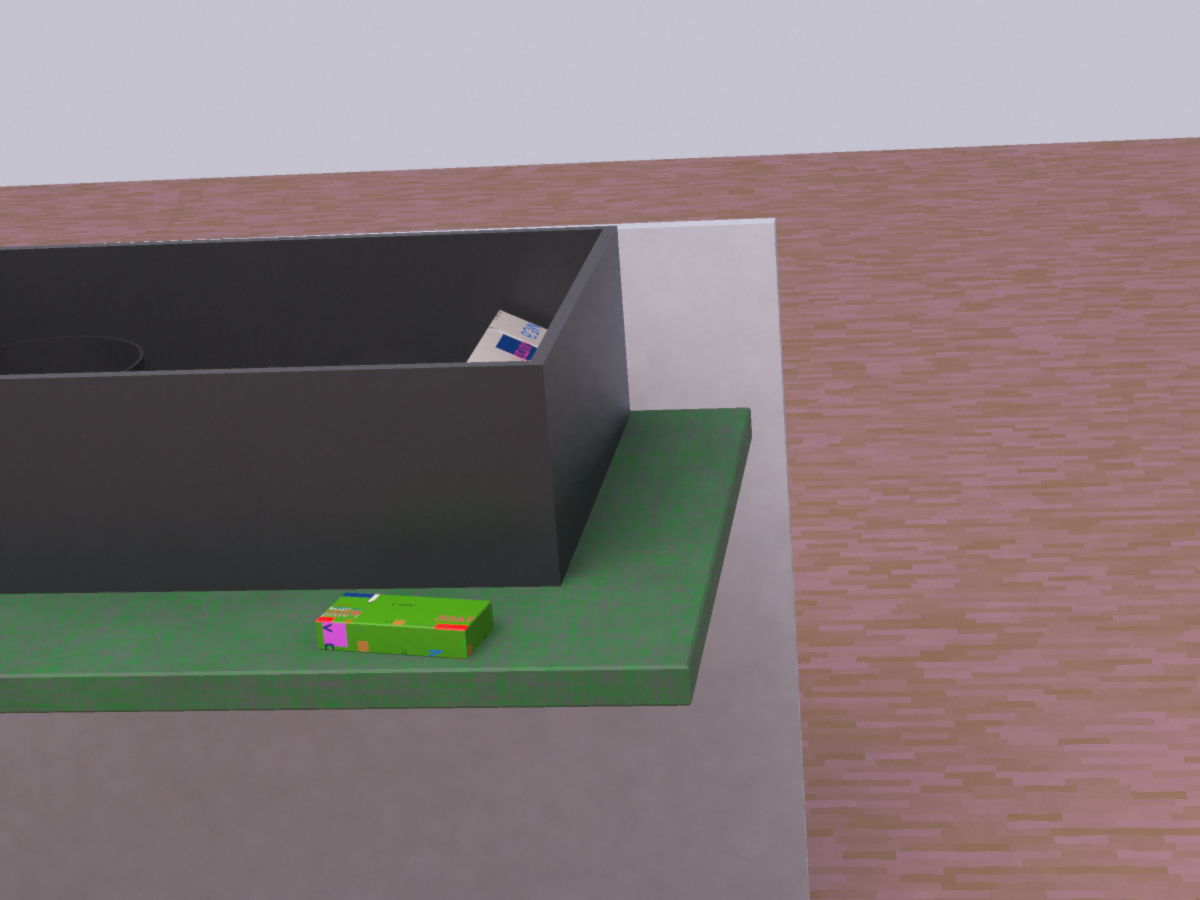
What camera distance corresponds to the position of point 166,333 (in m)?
2.329

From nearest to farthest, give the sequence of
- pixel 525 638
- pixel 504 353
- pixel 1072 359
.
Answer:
pixel 525 638 < pixel 504 353 < pixel 1072 359

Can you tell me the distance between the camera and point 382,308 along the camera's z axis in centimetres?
229.3

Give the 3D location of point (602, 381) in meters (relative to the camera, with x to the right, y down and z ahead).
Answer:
(0.002, -0.056, 2.150)

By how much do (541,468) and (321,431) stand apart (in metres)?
0.163

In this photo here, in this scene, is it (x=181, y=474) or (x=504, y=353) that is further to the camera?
(x=504, y=353)

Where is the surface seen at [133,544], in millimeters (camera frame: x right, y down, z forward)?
(-348, 71, 1968)

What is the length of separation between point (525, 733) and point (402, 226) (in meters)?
3.511

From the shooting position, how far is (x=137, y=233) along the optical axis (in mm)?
6216

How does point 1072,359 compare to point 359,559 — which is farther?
point 1072,359

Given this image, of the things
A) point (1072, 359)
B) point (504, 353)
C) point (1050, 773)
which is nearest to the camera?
point (504, 353)

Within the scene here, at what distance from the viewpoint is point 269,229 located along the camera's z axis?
6.160 m

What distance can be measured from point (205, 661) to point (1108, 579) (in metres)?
2.169

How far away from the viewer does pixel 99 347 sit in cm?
230.2

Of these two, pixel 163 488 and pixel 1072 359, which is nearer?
pixel 163 488

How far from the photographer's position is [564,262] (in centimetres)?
225.6

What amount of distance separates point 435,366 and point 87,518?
0.296m

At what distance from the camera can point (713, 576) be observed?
195.3cm

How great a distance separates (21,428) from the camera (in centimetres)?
194.9

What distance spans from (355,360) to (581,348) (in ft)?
1.088

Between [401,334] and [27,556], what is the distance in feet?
1.461

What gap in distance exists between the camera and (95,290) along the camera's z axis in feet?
7.627

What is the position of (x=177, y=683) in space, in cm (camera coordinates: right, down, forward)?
(-29.3, 16.2, 183.1)
